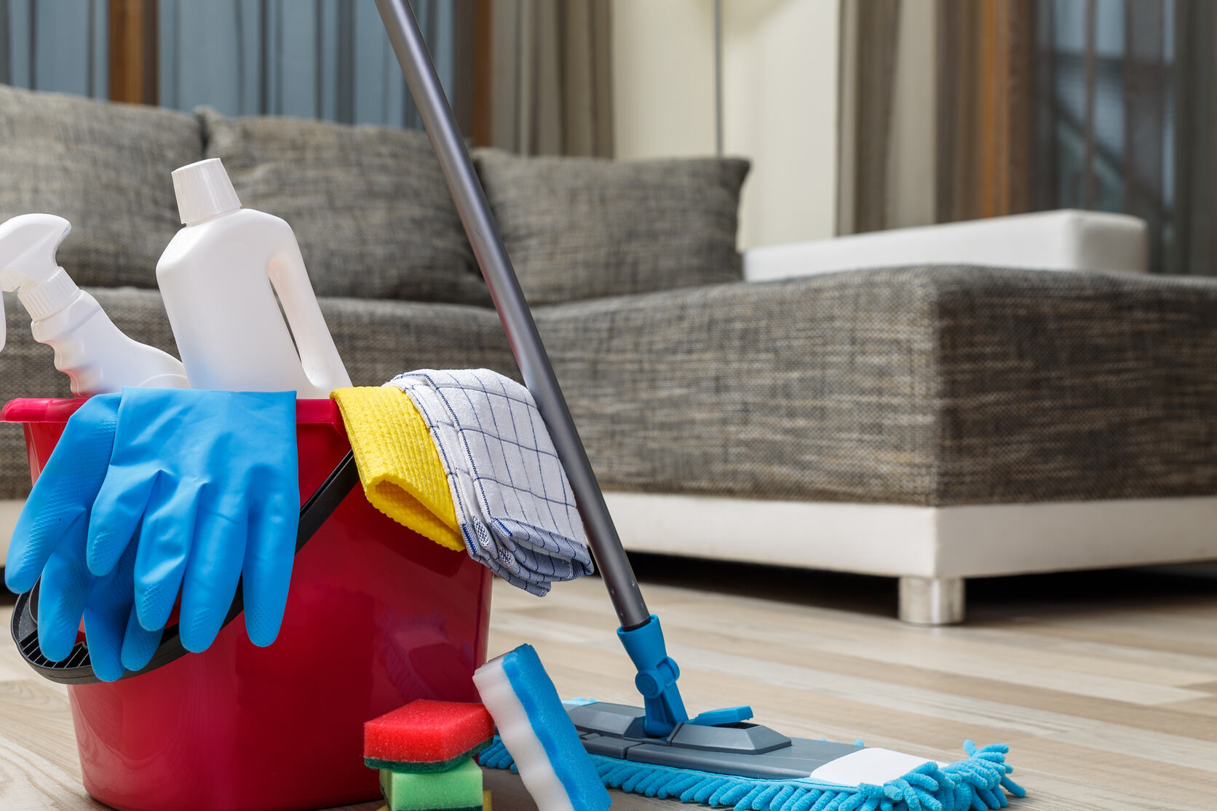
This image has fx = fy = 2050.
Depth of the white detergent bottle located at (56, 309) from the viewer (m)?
I'd estimate 1.317 metres.
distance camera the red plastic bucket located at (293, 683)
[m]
About 1.299 metres from the camera.
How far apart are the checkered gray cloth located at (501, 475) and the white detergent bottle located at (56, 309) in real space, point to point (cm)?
Around 30.6 centimetres, point to point.
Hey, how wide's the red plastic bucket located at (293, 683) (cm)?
28.2 centimetres
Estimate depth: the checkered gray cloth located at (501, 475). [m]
Its depth is about 1.306 metres.
